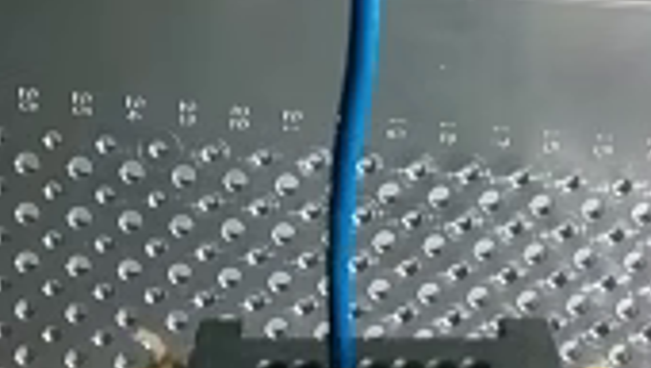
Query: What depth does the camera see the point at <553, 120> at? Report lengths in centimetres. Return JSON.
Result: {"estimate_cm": 44}
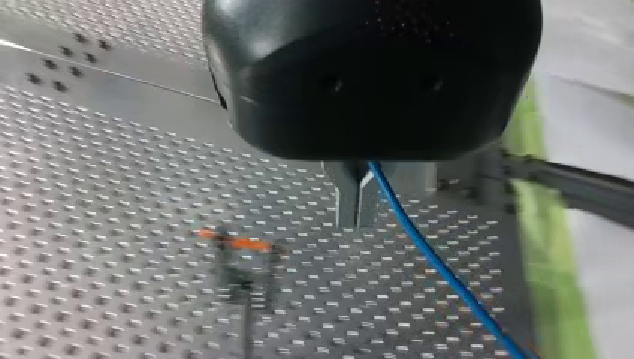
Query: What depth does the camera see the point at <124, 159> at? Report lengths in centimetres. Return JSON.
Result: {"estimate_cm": 45}
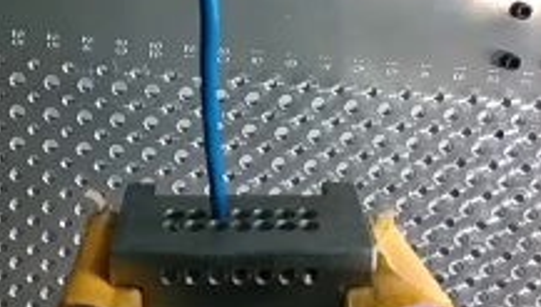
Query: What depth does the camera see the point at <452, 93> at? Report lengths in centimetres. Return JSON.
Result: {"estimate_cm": 45}
